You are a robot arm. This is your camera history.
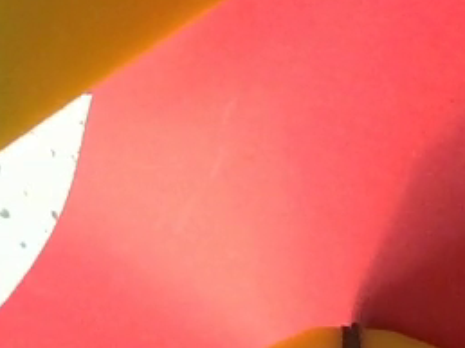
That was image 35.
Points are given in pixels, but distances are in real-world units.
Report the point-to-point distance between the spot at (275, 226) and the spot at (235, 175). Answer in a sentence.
Measured point to point, the spot at (275, 226) and the spot at (235, 175) are 1 cm apart.
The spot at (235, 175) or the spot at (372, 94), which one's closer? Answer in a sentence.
Looking at the spot at (372, 94) and the spot at (235, 175), what sits nearer the lens is the spot at (372, 94).
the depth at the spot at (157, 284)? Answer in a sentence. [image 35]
The range from the camera to the spot at (157, 284) is 13 cm.
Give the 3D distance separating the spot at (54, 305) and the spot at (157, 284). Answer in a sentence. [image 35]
A string stretched from the spot at (54, 305) to the spot at (157, 284) would measure 4 cm.
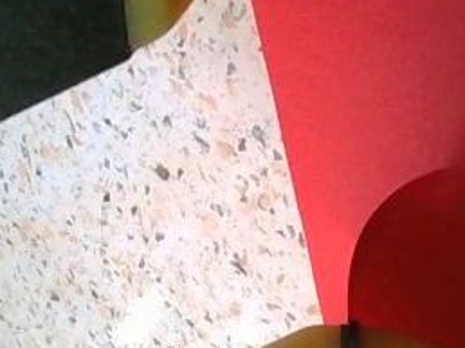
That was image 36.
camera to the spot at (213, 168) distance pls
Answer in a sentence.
The spot at (213, 168) sits 13 cm from the camera.
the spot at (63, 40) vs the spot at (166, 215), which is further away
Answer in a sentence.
Between the spot at (63, 40) and the spot at (166, 215), the more distant from the lens is the spot at (166, 215).
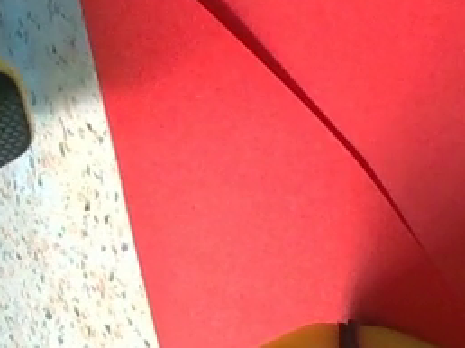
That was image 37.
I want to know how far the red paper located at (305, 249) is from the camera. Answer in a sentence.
Looking through the camera, the red paper located at (305, 249) is about 10 cm away.
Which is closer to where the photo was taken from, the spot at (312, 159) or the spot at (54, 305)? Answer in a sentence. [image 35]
Between the spot at (312, 159) and the spot at (54, 305), the one more in the foreground is the spot at (312, 159).
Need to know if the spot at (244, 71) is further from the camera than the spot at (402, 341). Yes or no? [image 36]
yes
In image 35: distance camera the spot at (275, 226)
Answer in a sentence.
Judging by eye, the spot at (275, 226) is 10 cm from the camera.
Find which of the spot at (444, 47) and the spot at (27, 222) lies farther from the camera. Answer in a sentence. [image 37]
Of the spot at (444, 47) and the spot at (27, 222), the one farther from the camera is the spot at (27, 222).
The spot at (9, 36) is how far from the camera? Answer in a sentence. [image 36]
Relative to the camera, the spot at (9, 36) sits at a depth of 7 cm.
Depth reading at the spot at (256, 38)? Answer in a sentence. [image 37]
From where the picture was taken, the spot at (256, 38) is about 10 cm away.
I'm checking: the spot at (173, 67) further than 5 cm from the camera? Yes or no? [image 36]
yes
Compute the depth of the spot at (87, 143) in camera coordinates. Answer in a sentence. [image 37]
The distance between the lens and the spot at (87, 143) is 16 cm.
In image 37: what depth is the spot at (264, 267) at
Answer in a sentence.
From where the picture was taken, the spot at (264, 267) is about 11 cm away.
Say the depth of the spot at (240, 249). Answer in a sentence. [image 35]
The z-distance from the camera to the spot at (240, 249) is 11 cm.
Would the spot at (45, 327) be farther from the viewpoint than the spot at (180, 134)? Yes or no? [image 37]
yes
